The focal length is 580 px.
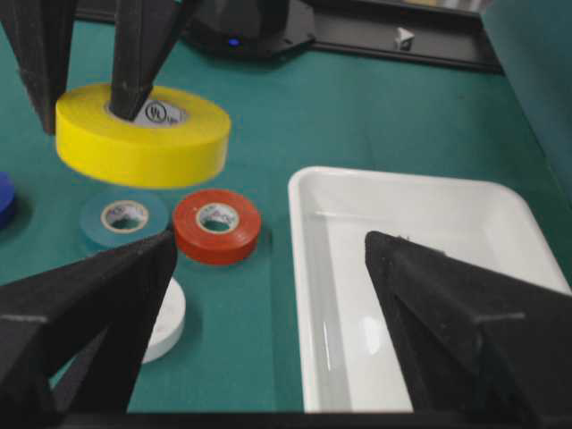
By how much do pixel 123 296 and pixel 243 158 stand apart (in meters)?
0.455

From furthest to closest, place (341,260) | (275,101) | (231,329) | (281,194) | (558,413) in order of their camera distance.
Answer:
(275,101)
(281,194)
(341,260)
(231,329)
(558,413)

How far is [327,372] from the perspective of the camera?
413 mm

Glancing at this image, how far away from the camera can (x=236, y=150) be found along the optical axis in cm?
57.3

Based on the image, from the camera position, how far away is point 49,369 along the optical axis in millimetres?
88

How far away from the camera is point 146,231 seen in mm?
458

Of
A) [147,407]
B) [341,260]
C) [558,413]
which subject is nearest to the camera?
[558,413]

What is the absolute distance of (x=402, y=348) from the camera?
12.7 cm

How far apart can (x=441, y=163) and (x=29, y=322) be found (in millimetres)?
576

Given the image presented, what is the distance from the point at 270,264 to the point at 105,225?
13.4 centimetres

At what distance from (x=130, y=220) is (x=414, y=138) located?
0.329 metres

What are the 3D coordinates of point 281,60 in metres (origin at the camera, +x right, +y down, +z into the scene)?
(-0.001, -0.200, 0.713)

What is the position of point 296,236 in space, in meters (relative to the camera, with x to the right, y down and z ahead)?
(0.011, 0.011, 0.448)

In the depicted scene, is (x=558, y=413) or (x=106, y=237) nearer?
(x=558, y=413)

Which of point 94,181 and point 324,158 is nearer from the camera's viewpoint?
point 94,181

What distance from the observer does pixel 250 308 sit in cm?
44.2

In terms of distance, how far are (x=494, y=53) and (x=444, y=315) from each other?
0.822 metres

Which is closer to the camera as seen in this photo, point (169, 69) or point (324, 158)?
point (324, 158)

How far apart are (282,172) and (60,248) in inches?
8.51

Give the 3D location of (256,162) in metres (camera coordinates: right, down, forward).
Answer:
(-0.025, -0.059, 0.566)

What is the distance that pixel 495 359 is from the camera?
80mm

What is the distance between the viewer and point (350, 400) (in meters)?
0.400

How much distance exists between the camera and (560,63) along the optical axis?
0.640 metres
